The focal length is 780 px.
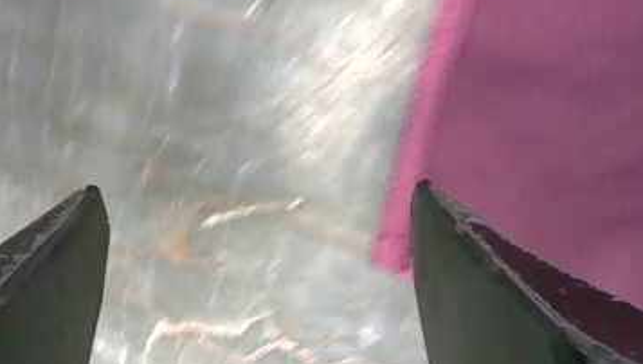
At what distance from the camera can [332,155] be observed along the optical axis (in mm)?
215

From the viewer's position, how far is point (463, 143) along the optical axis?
20.1 cm

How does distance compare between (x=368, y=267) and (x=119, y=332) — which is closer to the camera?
(x=368, y=267)

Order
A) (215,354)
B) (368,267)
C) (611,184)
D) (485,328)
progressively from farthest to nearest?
(215,354), (368,267), (611,184), (485,328)

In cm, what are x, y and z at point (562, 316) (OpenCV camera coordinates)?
(2.6, 1.5, 8.9)

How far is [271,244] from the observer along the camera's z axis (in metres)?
0.227

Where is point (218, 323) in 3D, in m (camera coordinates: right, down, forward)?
(-0.032, 0.043, 0.239)

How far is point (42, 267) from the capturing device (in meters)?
0.104

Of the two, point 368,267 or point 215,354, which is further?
point 215,354

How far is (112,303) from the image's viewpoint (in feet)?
0.830

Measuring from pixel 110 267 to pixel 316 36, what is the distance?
0.338ft

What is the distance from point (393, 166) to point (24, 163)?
12.9cm

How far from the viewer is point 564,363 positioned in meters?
0.079

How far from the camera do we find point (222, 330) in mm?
239

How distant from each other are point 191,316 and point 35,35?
4.09 inches

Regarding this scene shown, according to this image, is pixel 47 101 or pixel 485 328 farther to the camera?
pixel 47 101

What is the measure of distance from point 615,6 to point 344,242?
0.091 meters

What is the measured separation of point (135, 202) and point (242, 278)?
4.2 cm

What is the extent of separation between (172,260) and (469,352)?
14.4 cm

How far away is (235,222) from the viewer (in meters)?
0.230

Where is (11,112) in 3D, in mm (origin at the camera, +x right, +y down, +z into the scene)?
(-105, -23, 255)

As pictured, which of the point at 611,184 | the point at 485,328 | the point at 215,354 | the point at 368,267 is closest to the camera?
the point at 485,328

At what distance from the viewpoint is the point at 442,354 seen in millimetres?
132
